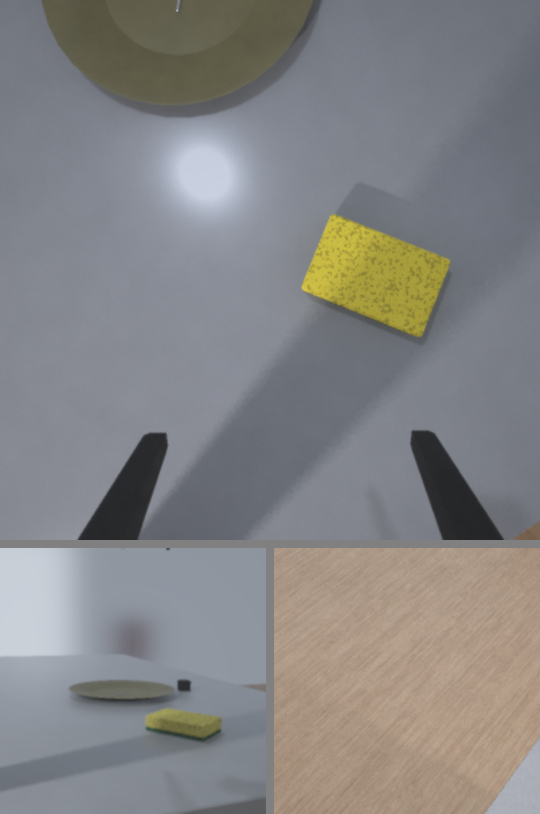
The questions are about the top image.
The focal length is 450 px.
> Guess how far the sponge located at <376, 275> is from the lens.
Roughly 378 millimetres
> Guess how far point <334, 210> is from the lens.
Roughly 413 millimetres
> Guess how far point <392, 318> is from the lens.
Roughly 374 millimetres
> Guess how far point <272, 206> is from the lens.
Roughly 419 millimetres
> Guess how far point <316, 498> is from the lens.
Roughly 395 millimetres
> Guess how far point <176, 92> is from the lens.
Roughly 421 millimetres
